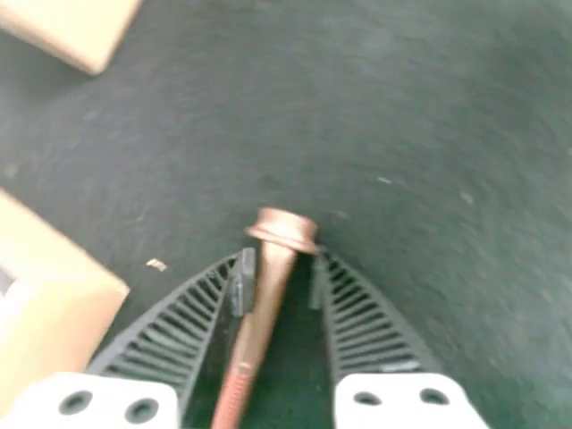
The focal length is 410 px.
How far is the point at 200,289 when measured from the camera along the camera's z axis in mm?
106

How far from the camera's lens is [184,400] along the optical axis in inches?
3.01

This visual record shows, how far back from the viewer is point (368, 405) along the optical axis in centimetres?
7.5

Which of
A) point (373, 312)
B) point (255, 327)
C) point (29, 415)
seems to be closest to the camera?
point (29, 415)

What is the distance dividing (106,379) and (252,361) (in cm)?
5.8

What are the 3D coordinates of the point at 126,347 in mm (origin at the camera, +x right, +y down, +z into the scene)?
(-32, 29, 86)

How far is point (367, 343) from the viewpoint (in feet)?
0.286

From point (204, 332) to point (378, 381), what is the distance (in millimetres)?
39

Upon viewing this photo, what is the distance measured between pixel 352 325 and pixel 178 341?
0.128 feet

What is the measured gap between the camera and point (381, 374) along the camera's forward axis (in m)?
0.078

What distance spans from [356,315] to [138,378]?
0.161ft

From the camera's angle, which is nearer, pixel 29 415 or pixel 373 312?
pixel 29 415

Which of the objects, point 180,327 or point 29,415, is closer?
point 29,415

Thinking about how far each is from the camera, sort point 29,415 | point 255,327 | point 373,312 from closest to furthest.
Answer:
point 29,415, point 373,312, point 255,327

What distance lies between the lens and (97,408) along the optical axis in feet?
0.230

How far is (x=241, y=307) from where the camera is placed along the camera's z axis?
0.383 ft

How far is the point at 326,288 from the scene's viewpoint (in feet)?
0.340

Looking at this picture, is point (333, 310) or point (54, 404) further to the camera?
point (333, 310)

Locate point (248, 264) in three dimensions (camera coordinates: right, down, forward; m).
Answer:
(-0.008, 0.016, 0.117)

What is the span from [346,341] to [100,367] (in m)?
0.051

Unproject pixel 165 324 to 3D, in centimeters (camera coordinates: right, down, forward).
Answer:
(-2.6, 2.6, 9.3)

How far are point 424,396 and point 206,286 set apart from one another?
0.193ft

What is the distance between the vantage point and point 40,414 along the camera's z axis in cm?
6.9
